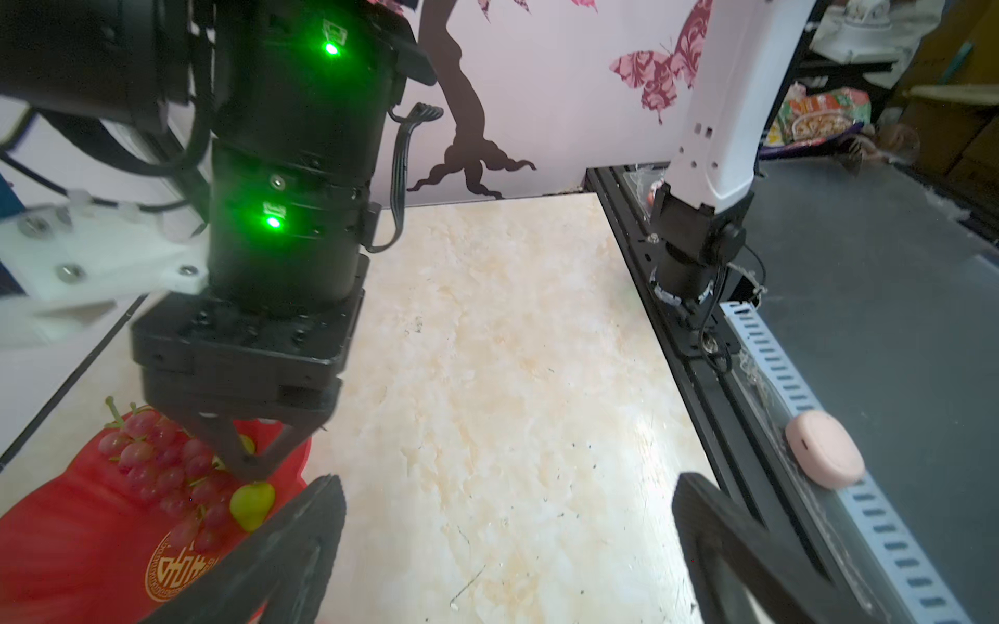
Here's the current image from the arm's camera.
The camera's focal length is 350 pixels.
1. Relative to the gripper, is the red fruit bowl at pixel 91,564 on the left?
Yes
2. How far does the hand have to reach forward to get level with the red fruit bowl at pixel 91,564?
Approx. 109 mm
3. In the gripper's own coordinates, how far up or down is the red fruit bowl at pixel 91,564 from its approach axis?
230 mm down
